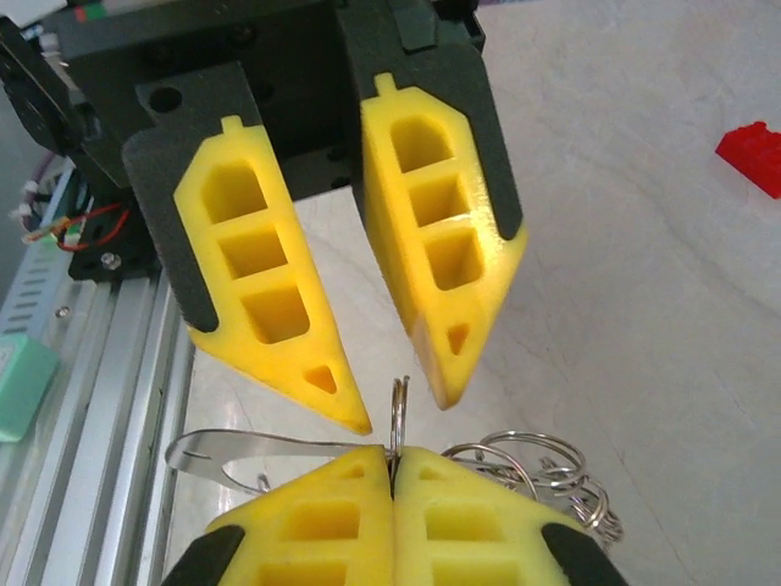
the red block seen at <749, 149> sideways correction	11.2 in to the right.
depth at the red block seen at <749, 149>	14.7 in.
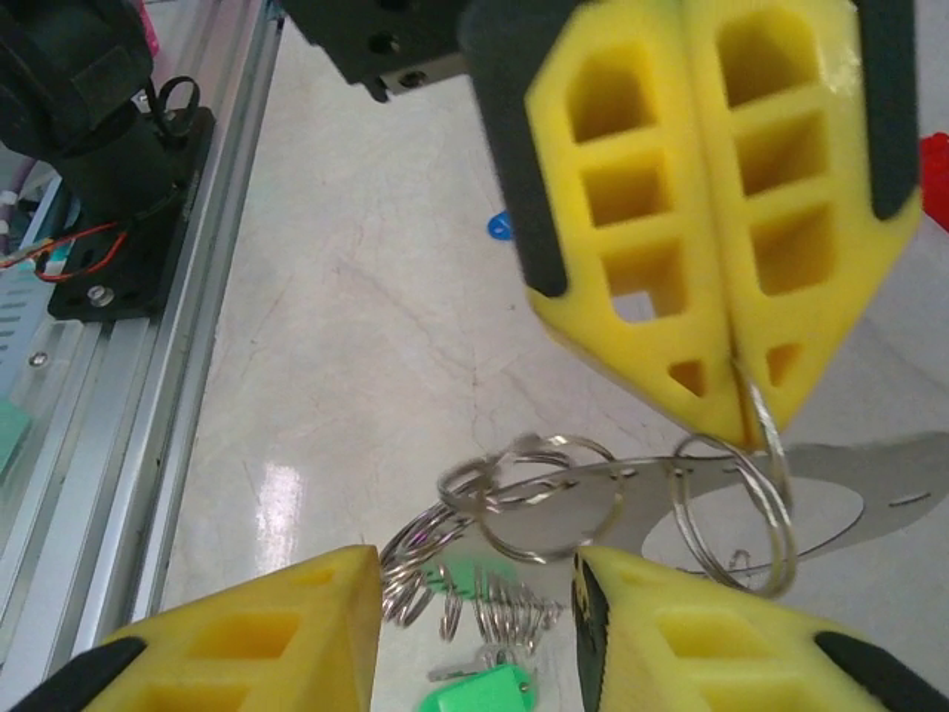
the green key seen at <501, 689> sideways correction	0.5 in to the right.
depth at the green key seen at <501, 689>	9.1 in.
